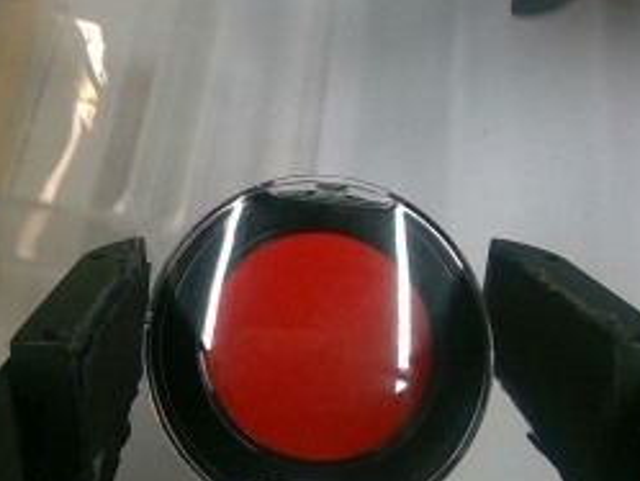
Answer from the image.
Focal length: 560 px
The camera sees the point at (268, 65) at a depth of 26 cm.
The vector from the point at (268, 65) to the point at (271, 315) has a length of 20 cm.
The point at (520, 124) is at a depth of 27 cm.
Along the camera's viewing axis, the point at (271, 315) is 9 cm out.
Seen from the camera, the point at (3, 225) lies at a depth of 16 cm.
